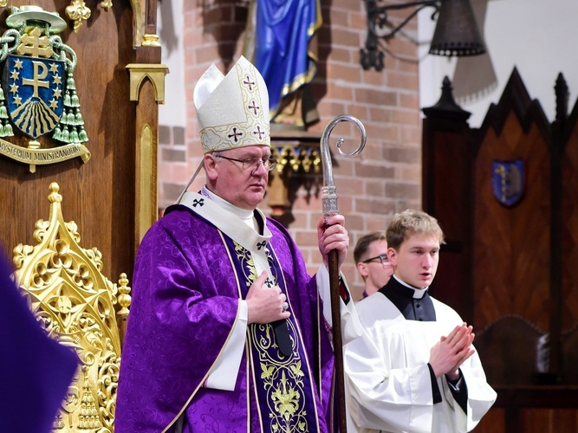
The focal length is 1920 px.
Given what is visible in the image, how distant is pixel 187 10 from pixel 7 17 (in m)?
5.87

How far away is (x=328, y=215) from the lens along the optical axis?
6.57 m

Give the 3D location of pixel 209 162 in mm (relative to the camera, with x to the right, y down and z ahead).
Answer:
(-277, -189, 6690)

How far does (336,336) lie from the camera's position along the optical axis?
6436 millimetres

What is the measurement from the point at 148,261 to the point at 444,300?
7826 millimetres

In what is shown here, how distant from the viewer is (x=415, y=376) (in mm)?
7913

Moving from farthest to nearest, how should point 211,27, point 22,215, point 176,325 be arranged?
point 211,27, point 22,215, point 176,325

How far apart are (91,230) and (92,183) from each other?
197 millimetres

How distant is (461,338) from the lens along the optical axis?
7748 mm

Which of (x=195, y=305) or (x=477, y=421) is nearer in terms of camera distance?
(x=195, y=305)

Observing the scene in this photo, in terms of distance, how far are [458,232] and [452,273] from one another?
35 cm

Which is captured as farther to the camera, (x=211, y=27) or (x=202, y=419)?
(x=211, y=27)

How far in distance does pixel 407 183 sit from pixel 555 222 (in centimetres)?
116

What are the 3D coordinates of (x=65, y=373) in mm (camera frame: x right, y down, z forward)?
(-313, 221, 2694)

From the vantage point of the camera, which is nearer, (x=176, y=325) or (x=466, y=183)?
(x=176, y=325)

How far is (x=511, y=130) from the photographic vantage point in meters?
14.7

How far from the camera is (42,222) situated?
7455 mm

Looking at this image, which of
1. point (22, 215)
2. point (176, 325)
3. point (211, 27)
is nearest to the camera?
point (176, 325)

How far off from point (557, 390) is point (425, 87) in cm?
325

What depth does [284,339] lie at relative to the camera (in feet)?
21.1

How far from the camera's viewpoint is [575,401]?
12.5 metres

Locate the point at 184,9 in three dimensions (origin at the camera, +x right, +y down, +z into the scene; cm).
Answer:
(-72, -143, 1323)

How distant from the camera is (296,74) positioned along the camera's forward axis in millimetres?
13030
